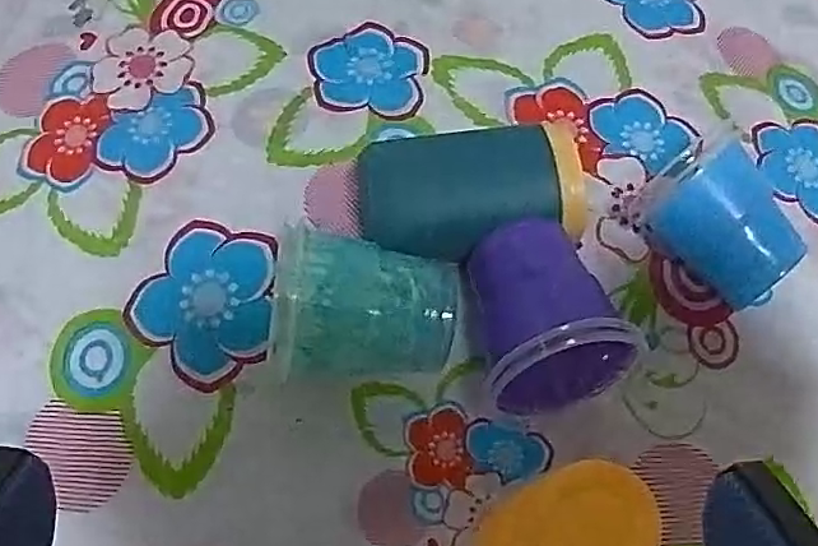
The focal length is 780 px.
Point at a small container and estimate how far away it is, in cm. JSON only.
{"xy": [354, 310], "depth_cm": 33.2}
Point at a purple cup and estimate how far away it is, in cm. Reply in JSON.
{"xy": [553, 339], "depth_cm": 30.9}
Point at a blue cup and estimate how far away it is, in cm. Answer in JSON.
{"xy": [716, 218], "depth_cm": 36.5}
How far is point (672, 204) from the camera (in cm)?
37.4
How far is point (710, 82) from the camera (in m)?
0.484
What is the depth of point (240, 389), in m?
0.374
